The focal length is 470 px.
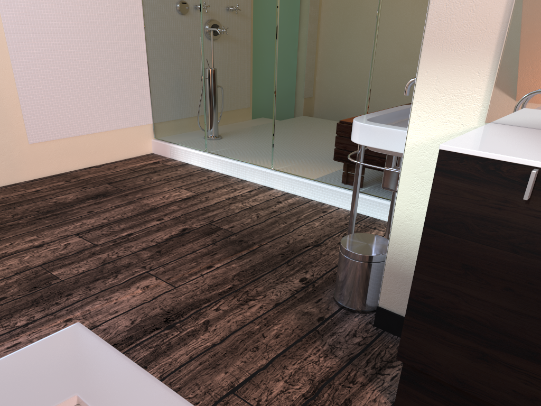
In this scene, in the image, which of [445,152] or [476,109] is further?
[476,109]

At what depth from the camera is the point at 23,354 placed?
673 millimetres

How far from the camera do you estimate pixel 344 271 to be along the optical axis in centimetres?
191

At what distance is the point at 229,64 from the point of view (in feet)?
10.8

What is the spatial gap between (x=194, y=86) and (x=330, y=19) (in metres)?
1.29

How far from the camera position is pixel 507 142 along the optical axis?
1.10 metres

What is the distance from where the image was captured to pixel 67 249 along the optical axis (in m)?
2.41

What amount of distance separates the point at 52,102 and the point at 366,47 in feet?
7.31

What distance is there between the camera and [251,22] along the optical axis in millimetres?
3069

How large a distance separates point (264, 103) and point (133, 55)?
130 cm

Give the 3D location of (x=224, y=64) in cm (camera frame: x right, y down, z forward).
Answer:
(-32, -111, 332)

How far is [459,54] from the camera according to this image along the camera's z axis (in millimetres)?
1338

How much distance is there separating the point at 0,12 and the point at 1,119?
0.66 meters

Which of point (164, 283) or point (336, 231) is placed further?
point (336, 231)

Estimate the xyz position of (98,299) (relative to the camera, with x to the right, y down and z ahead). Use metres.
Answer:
(-0.73, 0.33, 2.00)

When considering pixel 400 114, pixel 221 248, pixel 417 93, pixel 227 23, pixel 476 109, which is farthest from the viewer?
pixel 227 23

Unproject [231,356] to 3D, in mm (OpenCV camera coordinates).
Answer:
(-140, 485, 1693)

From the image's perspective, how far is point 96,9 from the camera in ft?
11.2

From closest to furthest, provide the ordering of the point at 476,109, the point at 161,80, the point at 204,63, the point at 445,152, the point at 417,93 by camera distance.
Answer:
the point at 445,152 < the point at 476,109 < the point at 417,93 < the point at 204,63 < the point at 161,80

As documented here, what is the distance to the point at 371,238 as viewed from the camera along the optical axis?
196cm

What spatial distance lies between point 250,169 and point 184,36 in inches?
43.9

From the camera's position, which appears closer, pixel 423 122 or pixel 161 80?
pixel 423 122

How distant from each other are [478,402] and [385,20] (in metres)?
1.99
